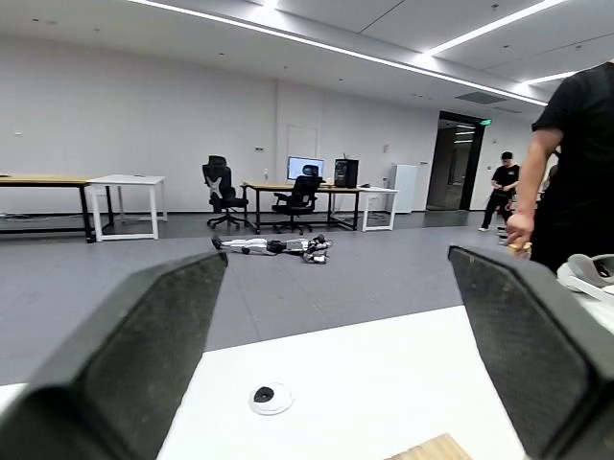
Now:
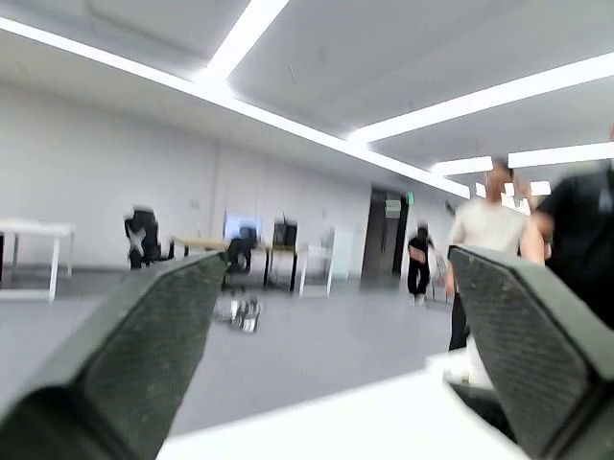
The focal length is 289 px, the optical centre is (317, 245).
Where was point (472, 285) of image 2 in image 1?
on the gripper
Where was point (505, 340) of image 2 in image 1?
on the gripper
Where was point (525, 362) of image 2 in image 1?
on the gripper
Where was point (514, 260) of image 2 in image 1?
on the gripper
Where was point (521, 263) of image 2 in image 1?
on the gripper
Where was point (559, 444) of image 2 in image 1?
on the gripper
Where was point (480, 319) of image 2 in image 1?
on the gripper
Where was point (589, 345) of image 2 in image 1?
on the gripper
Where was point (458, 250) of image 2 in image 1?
on the gripper
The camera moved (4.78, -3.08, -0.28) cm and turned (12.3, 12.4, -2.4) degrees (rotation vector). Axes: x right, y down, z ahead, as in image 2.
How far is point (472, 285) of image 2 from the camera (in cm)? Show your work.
Same point in image 1: it moves with the camera, so can't triangulate
Estimated depth ≈ 8.1 cm
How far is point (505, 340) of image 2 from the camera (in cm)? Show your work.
Same point in image 1: it moves with the camera, so can't triangulate
Estimated depth ≈ 6.8 cm
